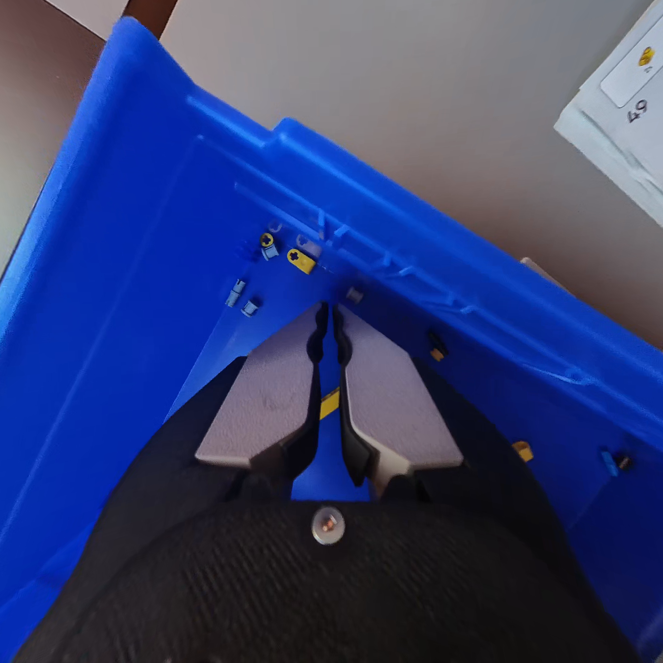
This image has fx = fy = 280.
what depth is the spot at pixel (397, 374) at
Approximately 8.8 cm.

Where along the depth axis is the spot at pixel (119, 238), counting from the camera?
Estimated at 7.5 cm.

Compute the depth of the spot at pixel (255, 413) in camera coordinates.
It's 7.6 cm away.

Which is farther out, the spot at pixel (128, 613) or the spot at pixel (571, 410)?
Probably the spot at pixel (571, 410).

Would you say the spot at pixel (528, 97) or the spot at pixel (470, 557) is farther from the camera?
Looks like the spot at pixel (528, 97).

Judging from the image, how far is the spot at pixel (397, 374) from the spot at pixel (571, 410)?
My estimate is 15.2 cm.

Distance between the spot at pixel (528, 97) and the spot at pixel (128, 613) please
They're about 23.8 cm apart.

